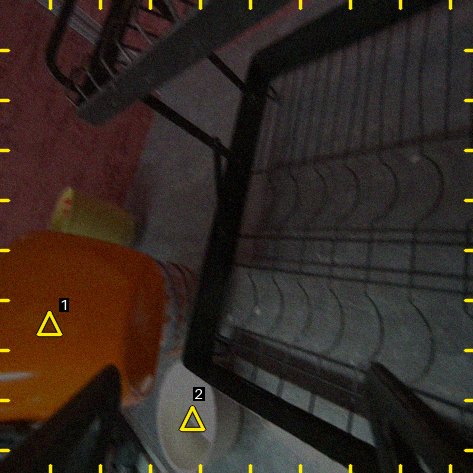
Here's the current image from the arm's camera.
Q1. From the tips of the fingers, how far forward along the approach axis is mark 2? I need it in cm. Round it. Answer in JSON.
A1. {"estimate_cm": 16}

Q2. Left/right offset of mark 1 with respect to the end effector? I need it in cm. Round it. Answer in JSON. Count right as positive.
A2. {"right_cm": -10}

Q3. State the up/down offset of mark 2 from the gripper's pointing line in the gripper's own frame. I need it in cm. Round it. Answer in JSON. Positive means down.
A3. {"down_cm": 29}

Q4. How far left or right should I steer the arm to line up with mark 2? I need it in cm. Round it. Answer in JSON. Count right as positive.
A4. {"right_cm": -6}

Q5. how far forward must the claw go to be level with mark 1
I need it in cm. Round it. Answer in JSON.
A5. {"estimate_cm": 4}

